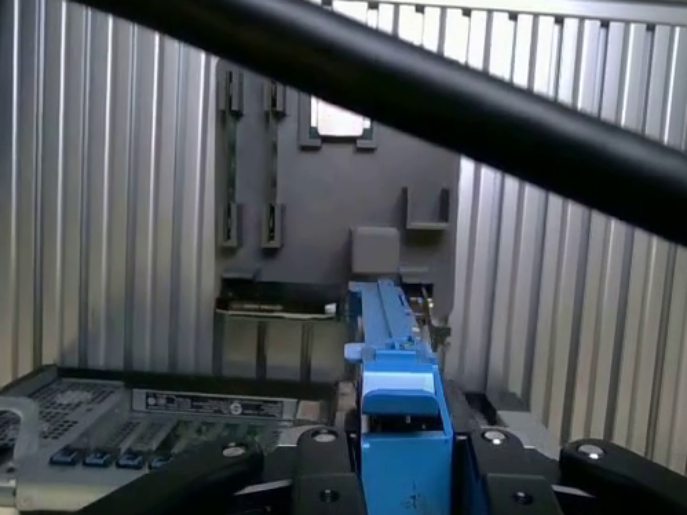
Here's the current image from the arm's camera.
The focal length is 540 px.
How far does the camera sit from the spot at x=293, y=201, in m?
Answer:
Roughly 0.461 meters.
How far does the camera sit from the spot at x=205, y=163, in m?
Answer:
Roughly 0.466 meters.
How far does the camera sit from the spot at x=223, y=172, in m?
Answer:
Roughly 0.458 meters.
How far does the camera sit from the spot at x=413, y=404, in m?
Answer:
Roughly 0.119 meters.
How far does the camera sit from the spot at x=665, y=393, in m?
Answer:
Roughly 0.486 meters.
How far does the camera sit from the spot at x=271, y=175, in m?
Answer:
Roughly 0.456 meters.
